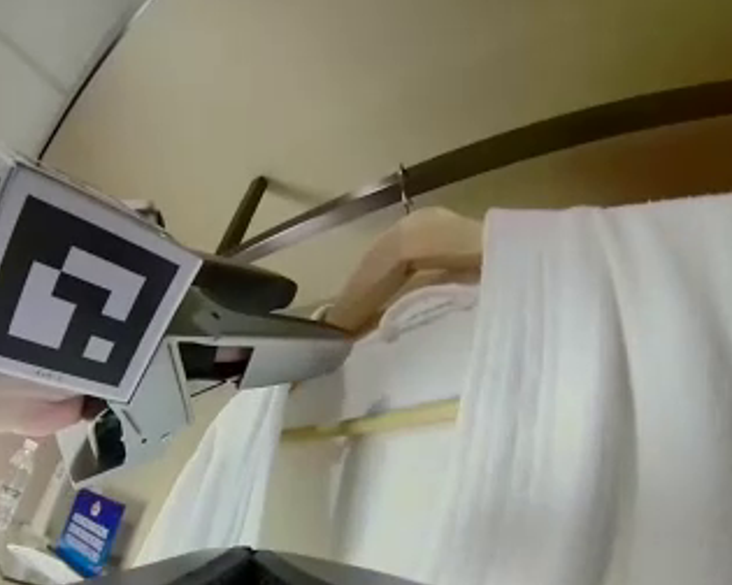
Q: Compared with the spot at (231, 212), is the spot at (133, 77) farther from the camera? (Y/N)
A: N.
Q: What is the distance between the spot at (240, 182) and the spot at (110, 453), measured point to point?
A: 48.9cm.
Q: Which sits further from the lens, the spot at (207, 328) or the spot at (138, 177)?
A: The spot at (138, 177).
